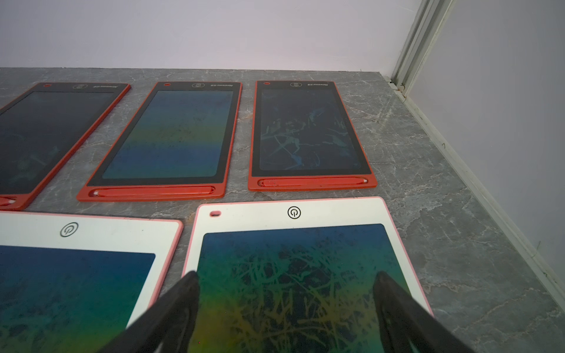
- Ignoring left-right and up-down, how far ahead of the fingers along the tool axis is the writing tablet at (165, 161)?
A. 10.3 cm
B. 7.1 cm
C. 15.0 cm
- C
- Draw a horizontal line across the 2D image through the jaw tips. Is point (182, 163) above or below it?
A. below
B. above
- B
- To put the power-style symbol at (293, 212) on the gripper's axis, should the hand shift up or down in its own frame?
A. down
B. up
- A
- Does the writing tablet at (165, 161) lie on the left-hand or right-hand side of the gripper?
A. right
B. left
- B
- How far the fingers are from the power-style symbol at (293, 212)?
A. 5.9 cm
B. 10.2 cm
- B
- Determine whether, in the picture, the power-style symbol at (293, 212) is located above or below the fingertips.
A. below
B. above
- B
